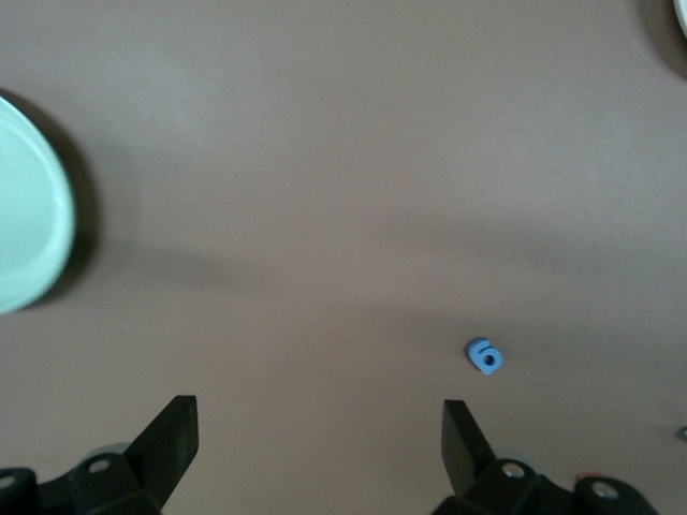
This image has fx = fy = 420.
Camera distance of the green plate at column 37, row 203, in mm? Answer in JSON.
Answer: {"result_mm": 353}
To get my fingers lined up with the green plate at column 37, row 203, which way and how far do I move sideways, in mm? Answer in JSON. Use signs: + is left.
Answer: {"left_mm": 255}
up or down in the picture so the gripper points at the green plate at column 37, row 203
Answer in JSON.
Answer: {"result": "up"}
